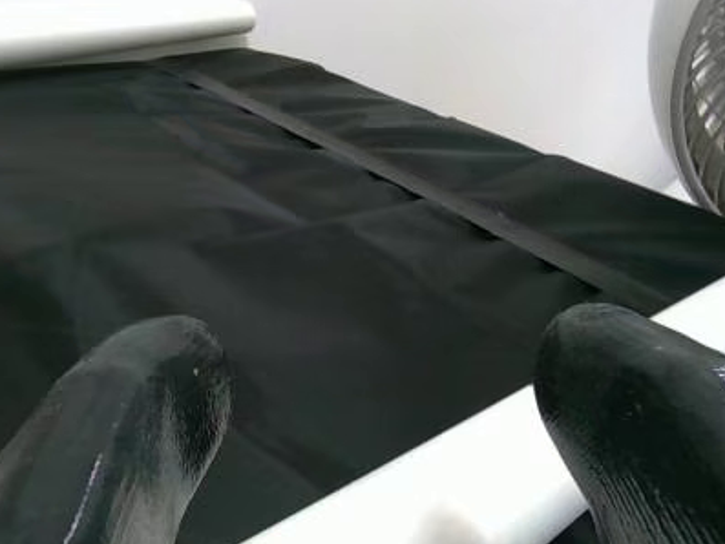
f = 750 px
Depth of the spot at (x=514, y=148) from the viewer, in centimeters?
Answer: Approximately 48.6 cm.
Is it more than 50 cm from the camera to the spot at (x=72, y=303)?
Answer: No.
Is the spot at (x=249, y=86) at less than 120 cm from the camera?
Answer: Yes.
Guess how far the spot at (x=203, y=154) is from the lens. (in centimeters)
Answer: Estimated at 42.3 cm.
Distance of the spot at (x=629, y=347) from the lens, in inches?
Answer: Roughly 3.2 in from the viewpoint.
